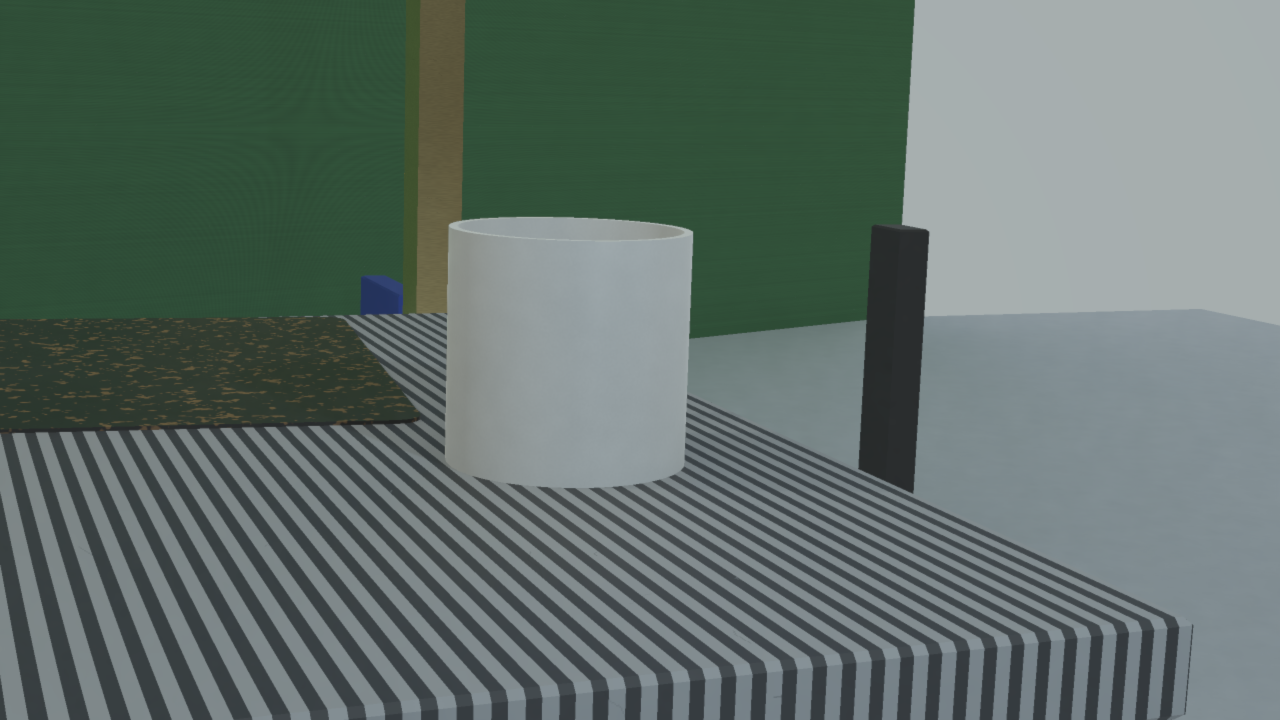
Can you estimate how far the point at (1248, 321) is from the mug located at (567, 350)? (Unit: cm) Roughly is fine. 613
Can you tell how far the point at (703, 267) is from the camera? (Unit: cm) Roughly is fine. 546
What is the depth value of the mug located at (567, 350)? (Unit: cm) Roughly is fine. 57
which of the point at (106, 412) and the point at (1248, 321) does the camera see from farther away point at (1248, 321)
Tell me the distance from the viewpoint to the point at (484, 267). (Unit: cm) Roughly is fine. 58
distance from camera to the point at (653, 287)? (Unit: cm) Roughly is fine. 58
